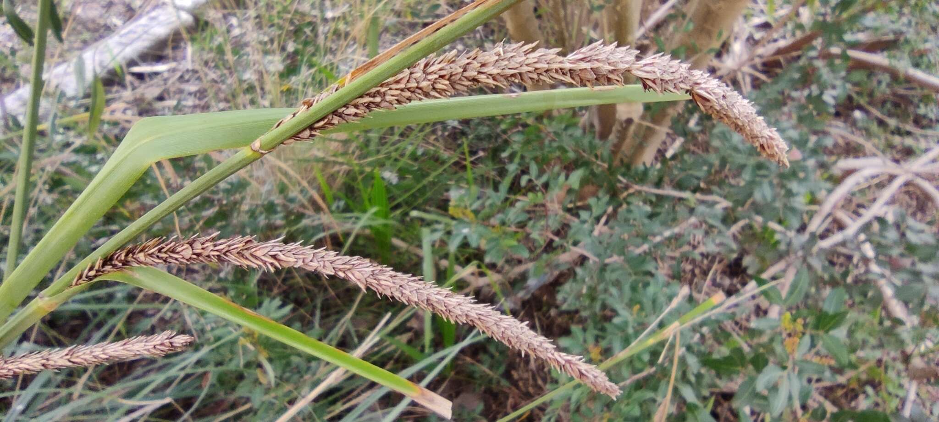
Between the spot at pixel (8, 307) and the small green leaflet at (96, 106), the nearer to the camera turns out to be the spot at pixel (8, 307).
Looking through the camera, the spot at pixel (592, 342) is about 26.4 centimetres away.
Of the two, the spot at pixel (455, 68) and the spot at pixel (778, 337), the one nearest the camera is the spot at pixel (455, 68).
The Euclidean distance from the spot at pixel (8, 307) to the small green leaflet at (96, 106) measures 11.8 centimetres.
